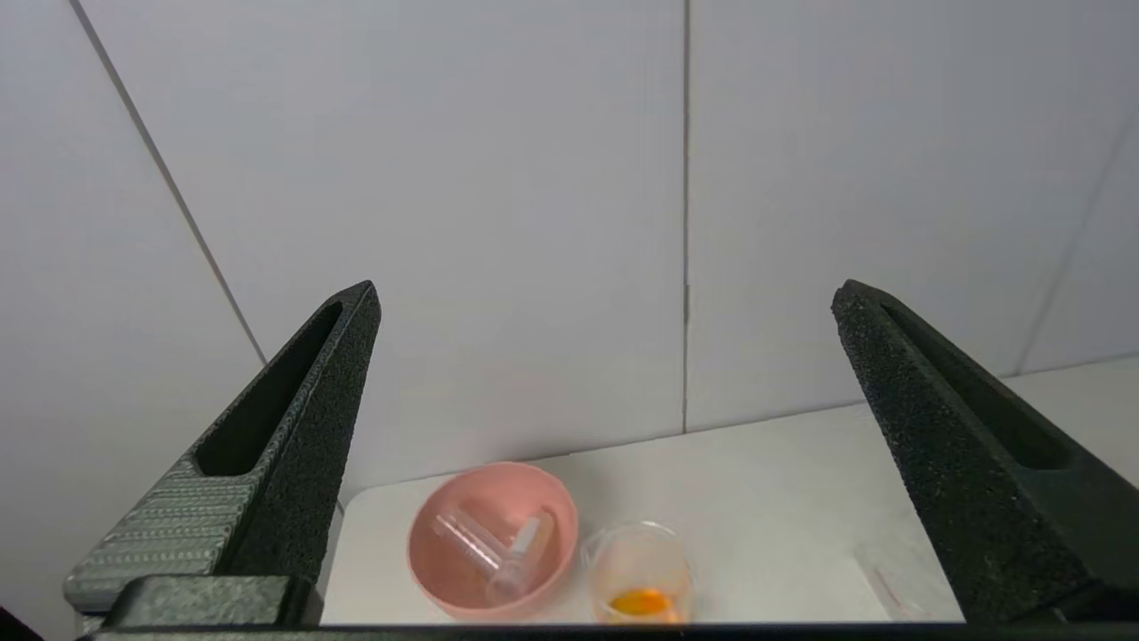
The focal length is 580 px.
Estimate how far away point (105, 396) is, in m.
0.518
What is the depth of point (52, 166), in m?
0.414
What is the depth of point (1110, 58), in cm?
46.0
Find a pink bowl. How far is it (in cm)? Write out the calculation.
Position in the image: (504, 490)
Opposite edges: (408, 541), (576, 541)
Apparent size = 576 - 408 = 168 px
Physical size ≈ 14.7 cm
Distance from the camera = focal length · physical size / apparent size = 580 · 14.7 / 168 = 50.8 cm
